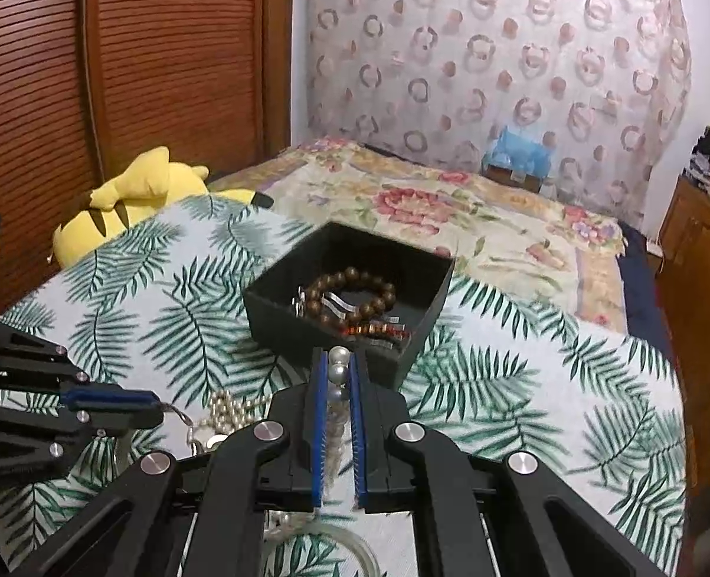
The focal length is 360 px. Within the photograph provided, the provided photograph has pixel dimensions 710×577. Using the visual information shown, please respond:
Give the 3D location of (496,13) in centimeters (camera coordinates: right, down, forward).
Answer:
(77.9, -143.8, 141.6)

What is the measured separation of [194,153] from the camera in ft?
3.613

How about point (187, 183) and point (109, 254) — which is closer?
point (109, 254)

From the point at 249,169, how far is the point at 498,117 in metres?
1.409

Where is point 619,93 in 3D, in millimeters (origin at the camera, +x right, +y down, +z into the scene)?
(1410, -991, 1317)

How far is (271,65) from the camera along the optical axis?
4.146 feet

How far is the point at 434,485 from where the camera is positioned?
2.56 inches

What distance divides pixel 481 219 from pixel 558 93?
113.2 cm

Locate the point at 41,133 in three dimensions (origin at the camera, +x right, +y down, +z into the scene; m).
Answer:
(-0.796, -0.385, 0.602)

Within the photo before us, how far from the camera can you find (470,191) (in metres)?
1.280

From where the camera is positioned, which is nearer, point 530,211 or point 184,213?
point 184,213

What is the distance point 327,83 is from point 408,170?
1.135m

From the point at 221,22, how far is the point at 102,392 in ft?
4.180

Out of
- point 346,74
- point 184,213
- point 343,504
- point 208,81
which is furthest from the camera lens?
point 346,74

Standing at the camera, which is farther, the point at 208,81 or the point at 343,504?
the point at 208,81

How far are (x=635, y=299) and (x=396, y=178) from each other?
0.952m

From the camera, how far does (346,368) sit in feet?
0.385

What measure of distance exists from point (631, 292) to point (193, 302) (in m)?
1.124

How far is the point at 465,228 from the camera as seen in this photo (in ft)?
3.498

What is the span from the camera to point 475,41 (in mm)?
1557

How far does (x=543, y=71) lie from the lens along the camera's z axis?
1.492 m

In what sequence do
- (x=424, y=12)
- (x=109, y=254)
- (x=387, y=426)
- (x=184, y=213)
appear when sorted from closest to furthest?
(x=387, y=426), (x=109, y=254), (x=184, y=213), (x=424, y=12)

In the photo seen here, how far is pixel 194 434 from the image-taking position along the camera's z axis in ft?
0.728
